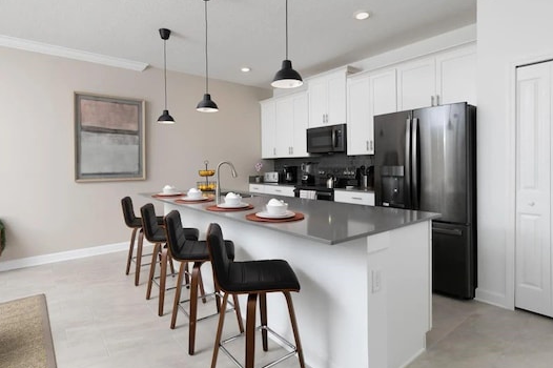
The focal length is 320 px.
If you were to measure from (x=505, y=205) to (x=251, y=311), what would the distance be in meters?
2.43

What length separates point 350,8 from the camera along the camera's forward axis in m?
3.13

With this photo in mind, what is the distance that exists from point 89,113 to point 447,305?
15.9ft

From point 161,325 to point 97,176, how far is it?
9.22ft

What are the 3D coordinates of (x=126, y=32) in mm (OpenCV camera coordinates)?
(-1749, -1775, 3566)

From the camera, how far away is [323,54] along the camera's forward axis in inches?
175

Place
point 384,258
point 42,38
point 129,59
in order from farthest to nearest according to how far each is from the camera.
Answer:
point 129,59 > point 42,38 > point 384,258

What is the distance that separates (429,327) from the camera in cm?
220

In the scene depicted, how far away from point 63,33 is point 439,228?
4617mm

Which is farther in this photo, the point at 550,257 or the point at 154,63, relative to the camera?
the point at 154,63

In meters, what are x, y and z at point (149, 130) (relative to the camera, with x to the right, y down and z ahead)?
(-2.00, -0.84, 4.91)

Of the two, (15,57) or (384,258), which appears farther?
(15,57)

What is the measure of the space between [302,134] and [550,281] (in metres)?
3.63

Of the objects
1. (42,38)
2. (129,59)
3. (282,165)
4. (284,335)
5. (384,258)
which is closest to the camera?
(384,258)

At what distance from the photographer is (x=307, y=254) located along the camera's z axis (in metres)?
2.00

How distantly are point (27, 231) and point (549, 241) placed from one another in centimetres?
552

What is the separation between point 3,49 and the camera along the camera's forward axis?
374cm

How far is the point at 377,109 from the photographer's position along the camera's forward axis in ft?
13.5

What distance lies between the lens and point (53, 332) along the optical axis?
8.05ft

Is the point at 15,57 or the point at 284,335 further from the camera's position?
the point at 15,57

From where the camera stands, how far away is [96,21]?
3.29 metres

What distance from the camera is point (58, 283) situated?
3465 mm

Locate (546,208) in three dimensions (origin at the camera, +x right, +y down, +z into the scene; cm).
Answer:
(213, 19, 257)
